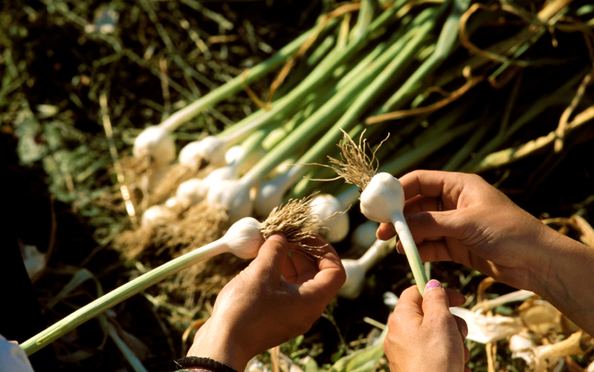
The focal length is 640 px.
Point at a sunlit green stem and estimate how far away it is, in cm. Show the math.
Location: (121, 295)
Edges: (22, 347), (225, 243)
Span in the image = sqrt((225 - 22)**2 + (347 - 243)**2) = 228 px
True span ~ 22.5 cm
Depth = focal length * true span / span in the image = 640 * 22.5 / 228 = 63.2 cm
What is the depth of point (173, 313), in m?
0.915
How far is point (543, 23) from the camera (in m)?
0.896
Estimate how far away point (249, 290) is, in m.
0.621
